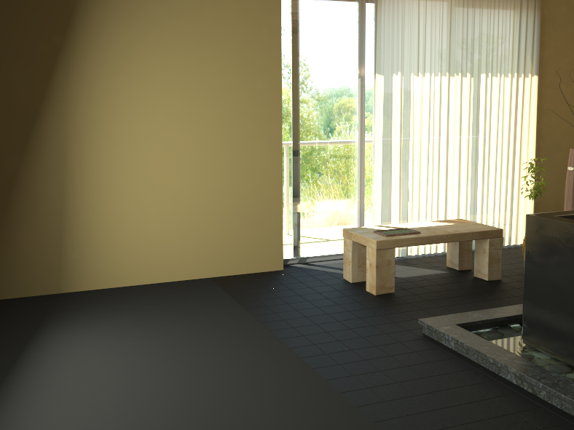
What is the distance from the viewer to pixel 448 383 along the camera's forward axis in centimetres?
322

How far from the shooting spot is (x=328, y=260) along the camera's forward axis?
18.8ft

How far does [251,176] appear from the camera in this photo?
204 inches

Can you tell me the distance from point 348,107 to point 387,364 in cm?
278

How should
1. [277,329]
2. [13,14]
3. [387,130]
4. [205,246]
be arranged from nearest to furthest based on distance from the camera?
[277,329] < [13,14] < [205,246] < [387,130]

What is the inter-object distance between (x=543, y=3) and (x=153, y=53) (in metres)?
3.72

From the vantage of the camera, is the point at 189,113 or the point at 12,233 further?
the point at 189,113

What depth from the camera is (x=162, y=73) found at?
15.7 ft

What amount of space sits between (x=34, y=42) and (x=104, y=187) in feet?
3.73

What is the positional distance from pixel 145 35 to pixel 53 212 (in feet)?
4.82

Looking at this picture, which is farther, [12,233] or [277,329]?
[12,233]

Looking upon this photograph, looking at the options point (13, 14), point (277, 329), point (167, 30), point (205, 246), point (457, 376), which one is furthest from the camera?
point (205, 246)

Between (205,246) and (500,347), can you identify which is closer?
(500,347)

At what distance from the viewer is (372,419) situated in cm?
285

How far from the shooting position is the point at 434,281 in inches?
198

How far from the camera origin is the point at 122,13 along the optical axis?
15.1 ft

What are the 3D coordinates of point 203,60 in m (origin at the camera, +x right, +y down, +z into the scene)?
(-0.64, -1.19, 4.90)

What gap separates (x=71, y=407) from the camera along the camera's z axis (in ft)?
9.70

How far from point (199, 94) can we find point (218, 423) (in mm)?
2814

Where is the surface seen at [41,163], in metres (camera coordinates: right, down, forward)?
(-1.76, -0.37, 4.56)

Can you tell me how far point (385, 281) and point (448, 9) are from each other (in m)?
2.56

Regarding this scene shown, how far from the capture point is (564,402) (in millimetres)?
2928

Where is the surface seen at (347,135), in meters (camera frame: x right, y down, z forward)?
(0.53, -0.70, 5.65)
